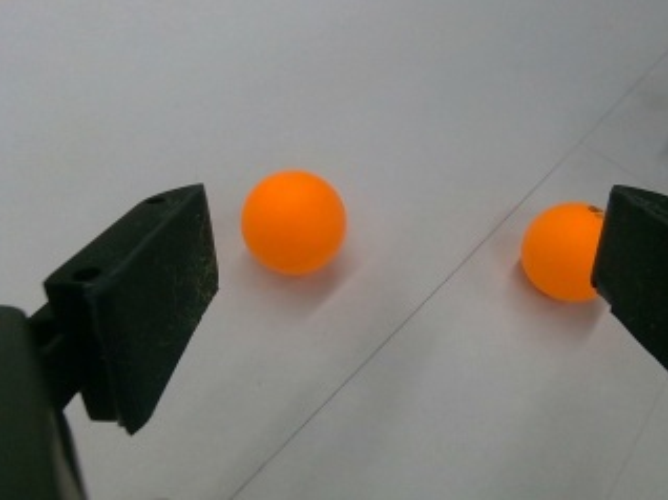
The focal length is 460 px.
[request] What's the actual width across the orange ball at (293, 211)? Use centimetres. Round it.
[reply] 4
